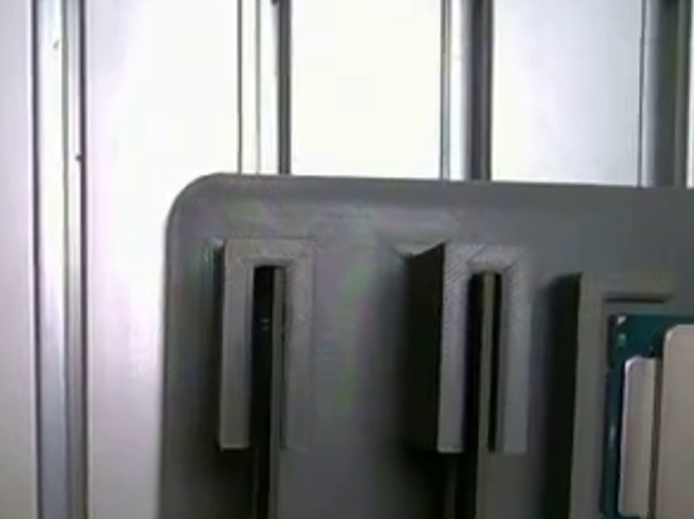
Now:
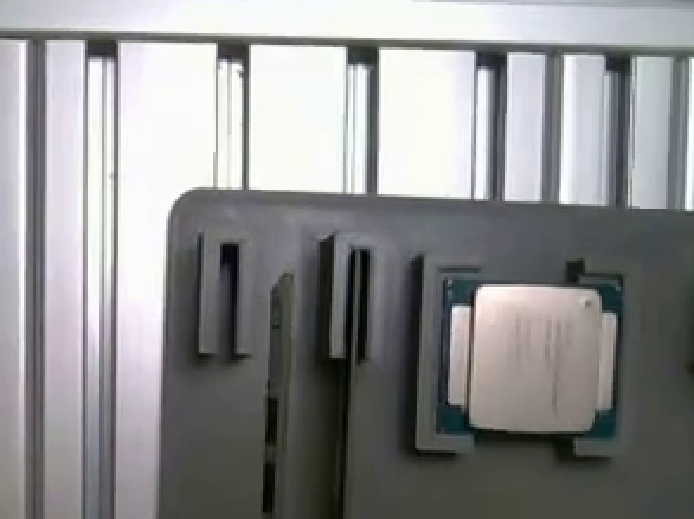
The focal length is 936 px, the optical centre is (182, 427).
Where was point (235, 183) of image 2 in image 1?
[270, 159]
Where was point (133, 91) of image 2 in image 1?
[109, 16]
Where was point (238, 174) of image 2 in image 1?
[272, 142]
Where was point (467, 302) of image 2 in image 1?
[650, 352]
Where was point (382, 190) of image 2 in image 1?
[501, 168]
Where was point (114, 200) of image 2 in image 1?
[82, 194]
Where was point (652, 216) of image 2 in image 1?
out of view
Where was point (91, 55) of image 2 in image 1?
out of view
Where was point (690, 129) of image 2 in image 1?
out of view
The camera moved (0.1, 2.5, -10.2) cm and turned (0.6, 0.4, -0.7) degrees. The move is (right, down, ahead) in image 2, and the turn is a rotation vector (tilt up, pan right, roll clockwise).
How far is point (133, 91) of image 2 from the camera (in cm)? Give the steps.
In image 1: (109, 16)
Lens distortion: small
Corrected for the turn = (109, 16) rotated by (-0.6, -0.4, 0.7) degrees = (108, 27)
Parallax in y = 27 - 91 = -64 px
Pixels from centre = 27 - 427 = -400 px
Depth = (focal length * move down - pixels from centre * move ahead) / parallax = (936 * 2.5 - (-400) * (-10.2)) / (-64) = (2340 - 4080) / (-64) = -1740 / (-64) = 27.2 cm
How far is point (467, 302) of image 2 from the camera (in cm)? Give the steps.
In image 1: (650, 352)
Lens distortion: small
Corrected for the turn = (650, 352) rotated by (-0.6, -0.4, 0.7) degrees = (642, 368)
Parallax in x = 642 - 467 = 175 px
Pixels from centre = 642 - 182 = 460 px
Depth = (focal length * move right - pixels from centre * move ahead) / parallax = (936 * 0.1 - 460 * (-10.2)) / 175 = (93.6 - (-4692)) / 175 = 4785.6 / 175 = 27.3 cm
